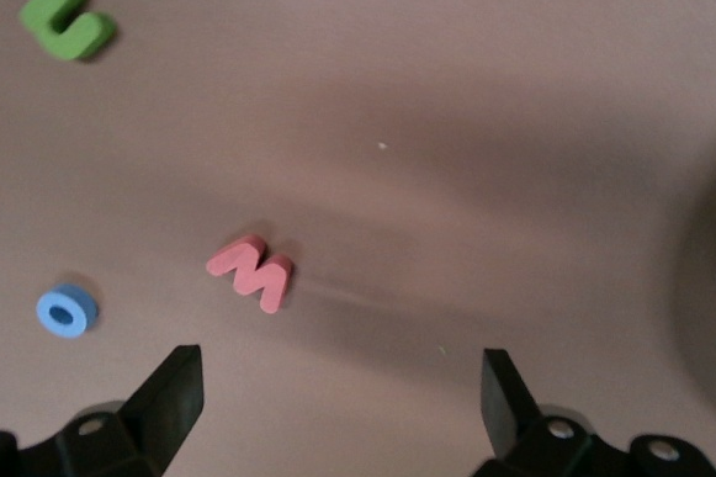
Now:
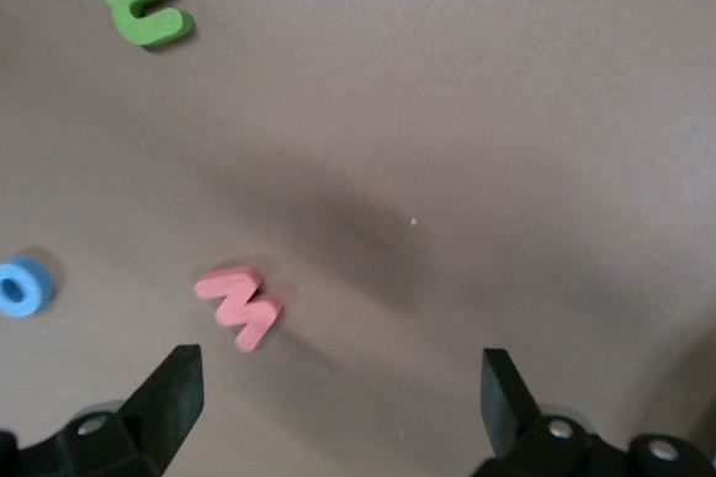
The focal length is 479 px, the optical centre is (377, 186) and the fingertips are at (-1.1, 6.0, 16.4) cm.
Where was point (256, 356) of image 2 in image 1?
[284, 314]
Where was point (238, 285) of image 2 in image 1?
[243, 255]
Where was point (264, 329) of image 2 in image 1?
[280, 288]
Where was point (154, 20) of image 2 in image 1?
[74, 30]
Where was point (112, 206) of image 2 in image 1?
[113, 217]
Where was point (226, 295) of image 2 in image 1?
[235, 267]
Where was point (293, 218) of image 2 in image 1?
[273, 178]
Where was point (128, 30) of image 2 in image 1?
[56, 48]
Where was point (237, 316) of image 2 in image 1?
[253, 283]
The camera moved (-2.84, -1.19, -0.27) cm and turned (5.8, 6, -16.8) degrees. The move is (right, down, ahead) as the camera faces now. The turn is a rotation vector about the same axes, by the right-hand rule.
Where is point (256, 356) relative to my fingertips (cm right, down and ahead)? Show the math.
In image 1: (284, 314)
Lens distortion: small
Corrected for the turn = (284, 314) rotated by (-5.8, -6, 16.8) degrees = (185, 329)
Shift in x = 185 - 256 = -71 px
Pixels from centre = 185 - 377 = -192 px
Depth = (focal length * move right - pixels from centre * move ahead) / shift = (479 * (-2.84) - (-192) * (-0.27)) / (-71) = (-1360.36 - 51.84) / (-71) = -1412.2 / (-71) = 19.9 cm
Right of the camera = (x - centre x) * depth / focal length = (256 - 377) * 19.9 / 479 = -5.0 cm
Down from the camera = (y - centre y) * depth / focal length = (356 - 186) * 19.9 / 479 = 7.1 cm
Offset = (right, down, depth) - fingertips = (-5.0, 7.1, 19.9) - (-1.1, 6.0, 16.4) = (-3.9, 1.1, 3.5) cm
Would the fingertips close on that exact spot? no
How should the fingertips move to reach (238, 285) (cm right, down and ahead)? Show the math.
In image 1: (243, 255)
Lens distortion: small
Corrected for the turn = (243, 255) rotated by (-5.8, -6, 16.8) degrees = (163, 256)
Shift in x = 163 - 238 = -75 px
Pixels from centre = 163 - 377 = -214 px
Depth = (focal length * move right - pixels from centre * move ahead) / shift = (479 * (-2.84) - (-214) * (-0.27)) / (-75) = (-1360.36 - 57.78) / (-75) = -1418.14 / (-75) = 18.9 cm
Right of the camera = (x - centre x) * depth / focal length = (238 - 377) * 18.9 / 479 = -5.5 cm
Down from the camera = (y - centre y) * depth / focal length = (285 - 186) * 18.9 / 479 = 3.9 cm
Offset = (right, down, depth) - fingertips = (-5.5, 3.9, 18.9) - (-1.1, 6.0, 16.4) = (-4.4, -2.1, 2.5) cm
Would the fingertips close on that exact spot? no
